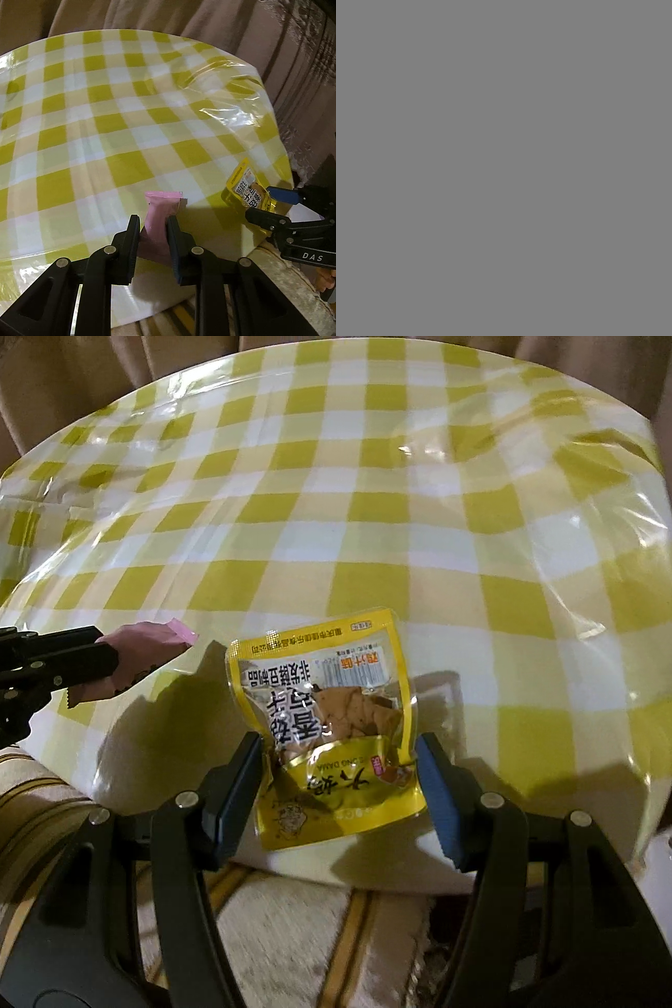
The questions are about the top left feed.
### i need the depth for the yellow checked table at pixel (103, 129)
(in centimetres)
25.8

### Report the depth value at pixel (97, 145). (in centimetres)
23.2

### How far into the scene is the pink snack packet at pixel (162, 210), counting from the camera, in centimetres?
12.0

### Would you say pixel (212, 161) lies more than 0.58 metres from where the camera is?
No.

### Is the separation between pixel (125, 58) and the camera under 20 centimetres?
No.

